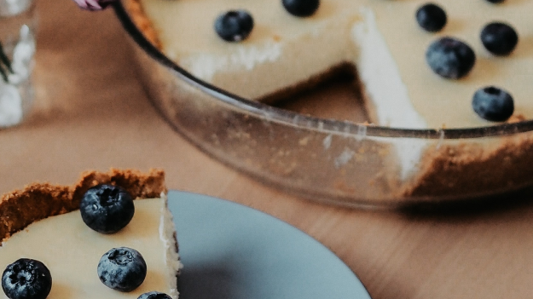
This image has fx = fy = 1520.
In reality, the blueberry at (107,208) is 18 millimetres wide.
